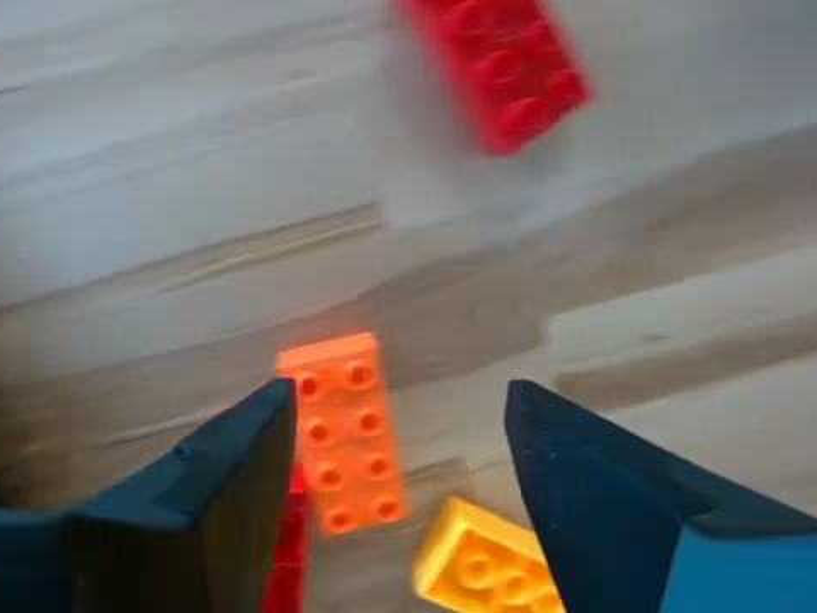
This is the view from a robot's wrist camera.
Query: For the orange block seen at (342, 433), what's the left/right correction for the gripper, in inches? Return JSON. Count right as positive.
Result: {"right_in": -0.6}
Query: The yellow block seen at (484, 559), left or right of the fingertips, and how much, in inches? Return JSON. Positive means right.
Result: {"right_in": 1.4}
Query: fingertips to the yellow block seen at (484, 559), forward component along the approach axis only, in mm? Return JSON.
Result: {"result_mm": 61}
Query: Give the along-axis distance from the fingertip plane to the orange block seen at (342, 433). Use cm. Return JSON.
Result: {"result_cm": 6.3}
